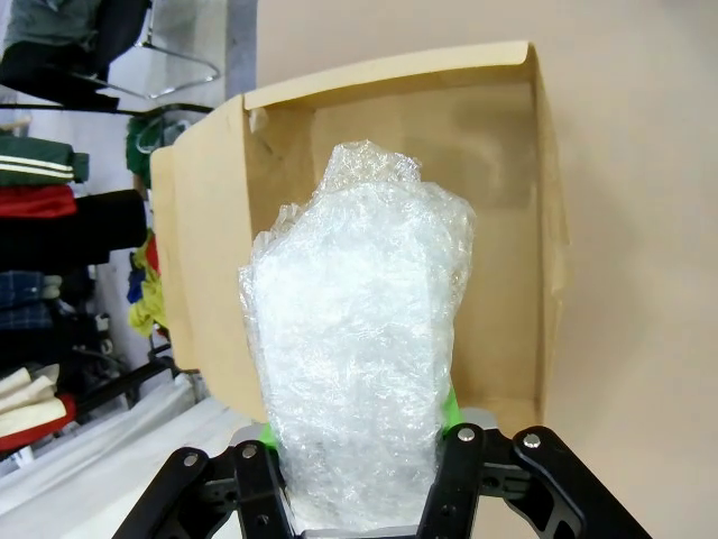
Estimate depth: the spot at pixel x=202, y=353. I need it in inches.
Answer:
about 14in
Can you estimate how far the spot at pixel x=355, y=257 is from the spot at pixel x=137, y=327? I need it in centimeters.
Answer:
about 166cm
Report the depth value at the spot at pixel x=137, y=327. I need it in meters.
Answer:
about 1.47m
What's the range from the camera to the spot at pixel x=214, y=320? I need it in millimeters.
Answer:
about 321mm
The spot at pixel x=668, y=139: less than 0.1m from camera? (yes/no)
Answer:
no
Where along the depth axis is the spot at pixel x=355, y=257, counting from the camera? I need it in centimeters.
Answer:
about 10cm
